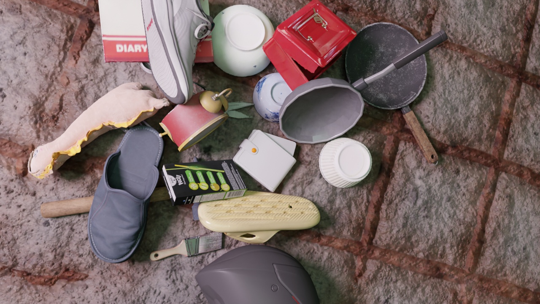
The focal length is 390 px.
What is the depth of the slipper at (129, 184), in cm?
71.5
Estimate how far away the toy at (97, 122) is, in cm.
72.2
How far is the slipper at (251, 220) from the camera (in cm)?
79.6
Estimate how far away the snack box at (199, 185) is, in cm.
75.3
